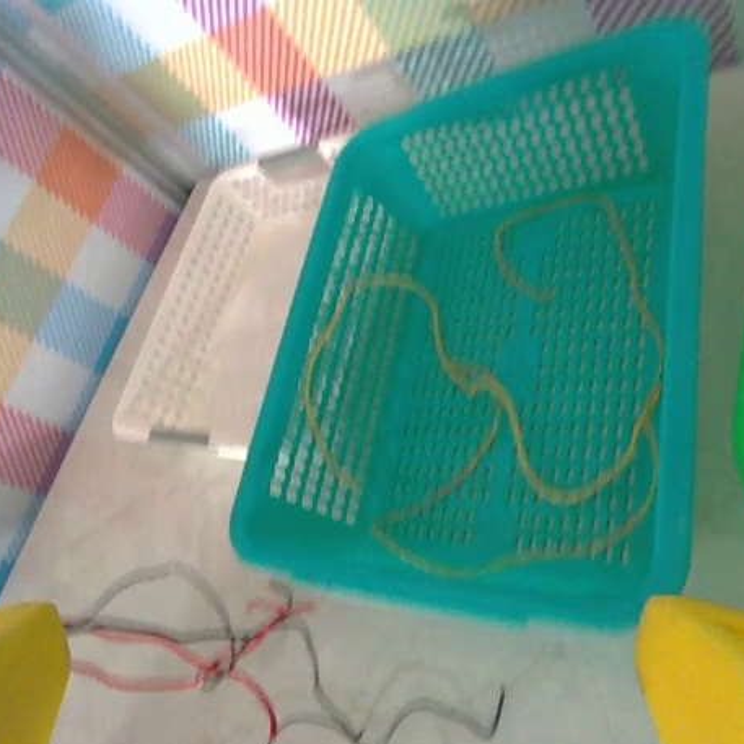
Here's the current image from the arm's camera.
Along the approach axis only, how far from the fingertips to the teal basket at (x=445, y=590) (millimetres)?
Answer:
Close to 163 millimetres.
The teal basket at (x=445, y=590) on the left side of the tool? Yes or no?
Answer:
No.
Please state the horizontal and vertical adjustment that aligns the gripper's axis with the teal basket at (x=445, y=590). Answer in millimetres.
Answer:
Move the gripper 48 millimetres to the right and 145 millimetres down.
